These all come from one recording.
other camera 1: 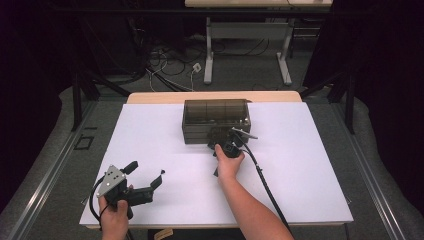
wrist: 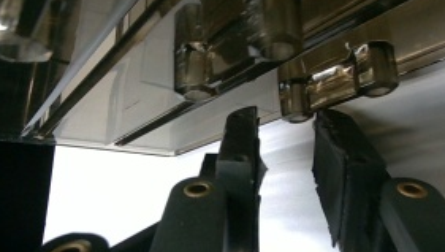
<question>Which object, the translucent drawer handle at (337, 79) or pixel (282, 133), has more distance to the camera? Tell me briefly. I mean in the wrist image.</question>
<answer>Pixel (282, 133) is the more distant one.</answer>
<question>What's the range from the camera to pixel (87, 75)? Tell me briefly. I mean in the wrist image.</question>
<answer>Depth: 7.9 cm.</answer>
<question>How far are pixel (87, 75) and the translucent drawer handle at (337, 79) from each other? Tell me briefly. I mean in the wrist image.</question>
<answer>~5.6 cm</answer>
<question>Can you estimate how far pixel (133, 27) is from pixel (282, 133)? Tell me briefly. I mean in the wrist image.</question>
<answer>It's about 7.1 cm.</answer>
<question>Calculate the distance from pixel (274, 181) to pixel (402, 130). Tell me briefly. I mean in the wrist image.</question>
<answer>5.1 cm</answer>
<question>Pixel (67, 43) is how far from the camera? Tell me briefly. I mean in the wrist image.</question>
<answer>That's 7.7 cm.</answer>
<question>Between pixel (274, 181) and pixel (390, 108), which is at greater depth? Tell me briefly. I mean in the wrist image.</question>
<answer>Pixel (274, 181) is the more distant one.</answer>
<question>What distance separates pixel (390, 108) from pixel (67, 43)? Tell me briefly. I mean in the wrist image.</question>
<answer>I get 8.2 cm.</answer>
